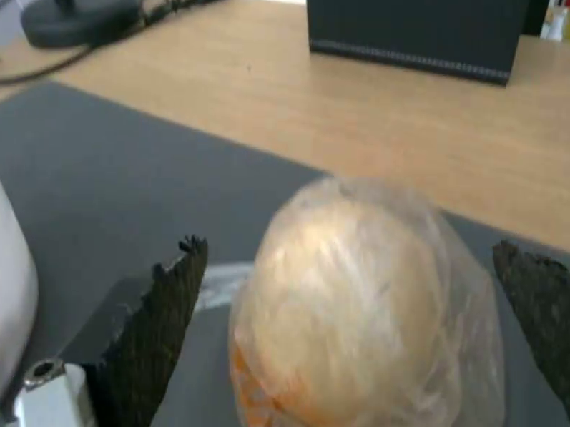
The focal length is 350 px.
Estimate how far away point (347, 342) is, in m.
0.106
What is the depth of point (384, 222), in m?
0.119
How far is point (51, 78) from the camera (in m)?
0.378
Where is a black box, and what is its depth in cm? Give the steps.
Location: (464, 35)
Edge pixels: (309, 38), (518, 38)
Size in pixels = 518 − 309 = 209 px
Real size ≈ 20.0 cm
Distance from the camera = focal length × real size / size in pixels = 350 × 20.0 / 209 = 33.5 cm
